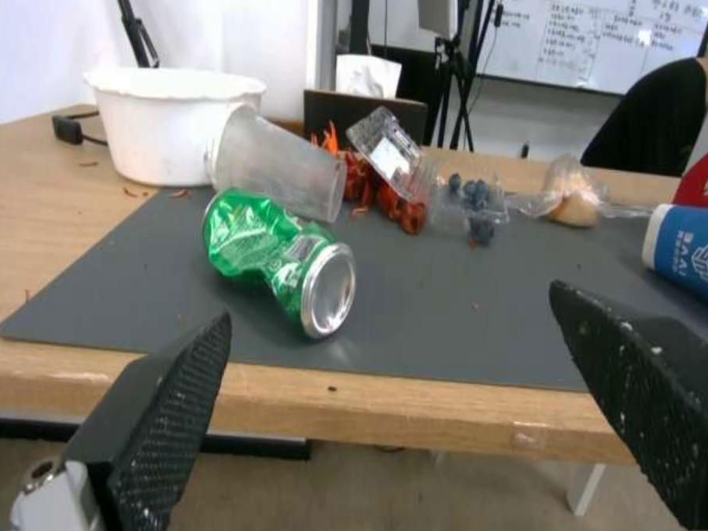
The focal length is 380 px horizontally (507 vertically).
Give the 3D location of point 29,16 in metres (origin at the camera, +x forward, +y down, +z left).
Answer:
(0.749, -0.363, 0.631)

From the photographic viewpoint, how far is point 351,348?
28.0cm

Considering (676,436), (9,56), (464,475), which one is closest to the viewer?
(676,436)

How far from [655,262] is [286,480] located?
100.4cm

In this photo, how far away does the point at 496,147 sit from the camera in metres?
2.810

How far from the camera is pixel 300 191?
42.3cm

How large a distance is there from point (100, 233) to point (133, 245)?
1.83 inches

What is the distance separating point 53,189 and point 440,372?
1.542 ft

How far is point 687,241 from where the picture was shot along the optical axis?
38.9cm

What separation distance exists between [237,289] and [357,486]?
939 millimetres

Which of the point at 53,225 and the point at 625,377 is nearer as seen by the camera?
the point at 625,377

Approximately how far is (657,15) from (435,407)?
301.1 cm

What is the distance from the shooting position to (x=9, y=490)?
1045 millimetres

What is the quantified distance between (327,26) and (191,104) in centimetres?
50.9

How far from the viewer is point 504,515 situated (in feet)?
3.608

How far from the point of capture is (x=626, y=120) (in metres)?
1.688

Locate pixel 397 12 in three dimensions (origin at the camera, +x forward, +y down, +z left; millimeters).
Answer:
(2564, -1269, -294)

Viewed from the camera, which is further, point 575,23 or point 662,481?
point 575,23

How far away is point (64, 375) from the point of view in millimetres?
234

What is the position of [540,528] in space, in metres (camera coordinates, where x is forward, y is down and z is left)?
(1.075, 0.564, -0.533)

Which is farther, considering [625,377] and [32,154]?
[32,154]

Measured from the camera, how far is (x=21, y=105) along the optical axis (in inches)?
31.36

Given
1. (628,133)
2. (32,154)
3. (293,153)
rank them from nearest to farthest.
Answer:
1. (293,153)
2. (32,154)
3. (628,133)
